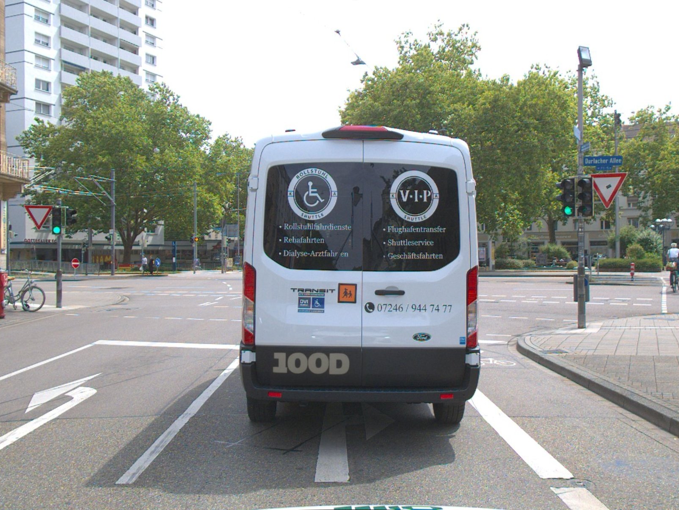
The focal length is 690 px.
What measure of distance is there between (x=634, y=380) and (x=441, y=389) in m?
3.76

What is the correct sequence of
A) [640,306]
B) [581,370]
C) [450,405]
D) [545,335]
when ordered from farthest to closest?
[640,306], [545,335], [581,370], [450,405]

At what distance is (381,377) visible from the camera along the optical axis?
5237 mm

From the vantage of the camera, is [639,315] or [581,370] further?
[639,315]

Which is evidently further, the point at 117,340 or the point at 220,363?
the point at 117,340

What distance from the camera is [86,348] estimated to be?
12.2 meters

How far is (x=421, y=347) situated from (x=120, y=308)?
18.2 metres

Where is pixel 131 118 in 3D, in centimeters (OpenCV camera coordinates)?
(-2190, -1370, 7247)

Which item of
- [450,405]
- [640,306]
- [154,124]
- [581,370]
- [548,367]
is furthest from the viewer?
[154,124]

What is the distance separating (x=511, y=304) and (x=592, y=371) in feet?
40.8

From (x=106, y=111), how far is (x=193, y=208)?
42.9 ft

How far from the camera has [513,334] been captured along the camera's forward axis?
13992 millimetres

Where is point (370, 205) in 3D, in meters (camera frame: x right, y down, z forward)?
(0.24, -0.38, 5.39)

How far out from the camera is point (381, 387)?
522 centimetres

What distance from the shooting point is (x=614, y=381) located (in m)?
7.87

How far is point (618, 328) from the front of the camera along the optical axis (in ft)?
46.7

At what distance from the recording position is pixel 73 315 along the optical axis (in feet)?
63.5

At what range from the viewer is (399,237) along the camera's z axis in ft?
17.6

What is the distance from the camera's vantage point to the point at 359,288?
5256mm

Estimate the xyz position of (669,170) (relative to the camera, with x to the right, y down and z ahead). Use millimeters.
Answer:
(35241, -8604, 72500)

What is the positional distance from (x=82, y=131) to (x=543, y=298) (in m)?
64.3

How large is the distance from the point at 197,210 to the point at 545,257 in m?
37.9

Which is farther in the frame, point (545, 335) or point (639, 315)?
point (639, 315)
